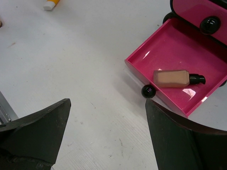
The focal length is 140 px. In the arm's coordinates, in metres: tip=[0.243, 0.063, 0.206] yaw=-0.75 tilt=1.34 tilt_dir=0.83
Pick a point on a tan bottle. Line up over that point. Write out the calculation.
Tan bottle: at (172, 78)
Where the gripper would land: (114, 130)
Offset right in the picture ≈ 0.121 m
Offset up in the picture ≈ 0.092 m
Picture right, in the arm's axes = (cos(yaw), sin(yaw)) = (cos(-0.75), sin(-0.75)) = (0.732, -0.682)
Picture up, in the arm's axes = (-sin(yaw), cos(yaw)) = (0.682, 0.732)
Move = offset right * picture right + offset up * picture up = 0.121 * (0.732, -0.682) + 0.092 * (0.682, 0.732) = (0.151, -0.015) m
New position = tip + move = (0.243, 0.063) + (0.151, -0.015) = (0.394, 0.048) m
Distance to move = sqrt(0.151^2 + (-0.015)^2) = 0.152 m
Lined up to begin with (within 0.02 m)? 0.152 >= 0.02, so no
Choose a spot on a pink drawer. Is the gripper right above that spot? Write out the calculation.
Pink drawer: at (166, 46)
Where the gripper would land: (114, 130)
Offset right in the picture ≈ 0.126 m
Offset up in the picture ≈ 0.183 m
Picture right, in the arm's axes = (cos(yaw), sin(yaw)) = (cos(-0.75), sin(-0.75)) = (0.732, -0.682)
Picture up, in the arm's axes = (-sin(yaw), cos(yaw)) = (0.682, 0.732)
Move = offset right * picture right + offset up * picture up = 0.126 * (0.732, -0.682) + 0.183 * (0.682, 0.732) = (0.217, 0.048) m
New position = tip + move = (0.243, 0.063) + (0.217, 0.048) = (0.460, 0.111) m
Distance to move = sqrt(0.217^2 + 0.048^2) = 0.222 m
Lined up (within 0.02 m)? 0.222 >= 0.02, so no
